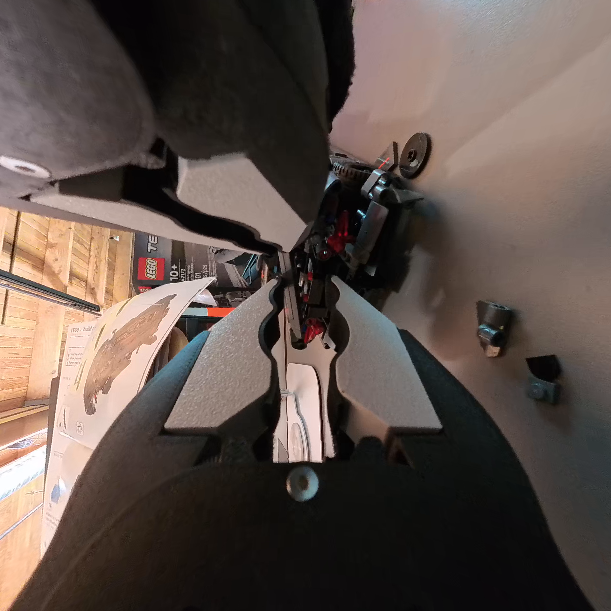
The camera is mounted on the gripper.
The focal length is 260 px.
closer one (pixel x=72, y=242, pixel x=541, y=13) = pixel x=541, y=13
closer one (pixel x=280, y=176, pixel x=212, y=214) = pixel x=280, y=176
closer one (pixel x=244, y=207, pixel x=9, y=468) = pixel x=244, y=207
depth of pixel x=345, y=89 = 6.1 cm
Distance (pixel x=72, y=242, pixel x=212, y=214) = 546.1 cm
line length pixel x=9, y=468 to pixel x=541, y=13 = 390.7 cm
